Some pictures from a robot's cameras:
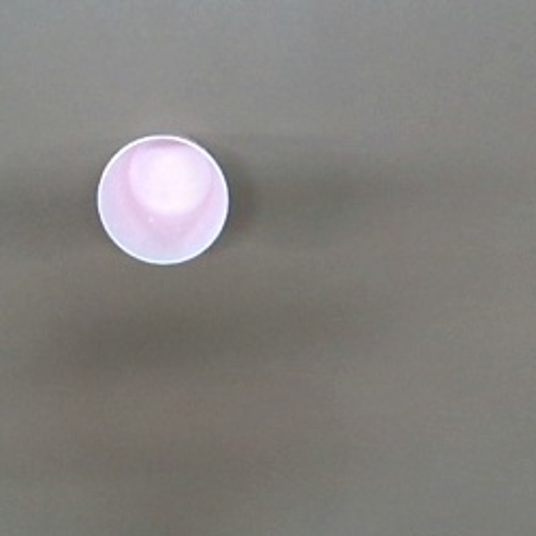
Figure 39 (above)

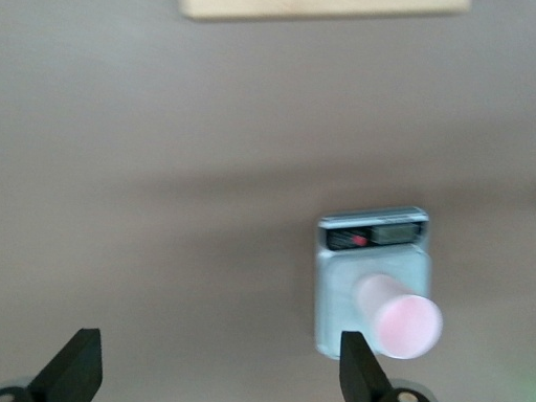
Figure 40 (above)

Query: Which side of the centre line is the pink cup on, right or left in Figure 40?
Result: right
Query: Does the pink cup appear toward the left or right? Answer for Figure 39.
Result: left
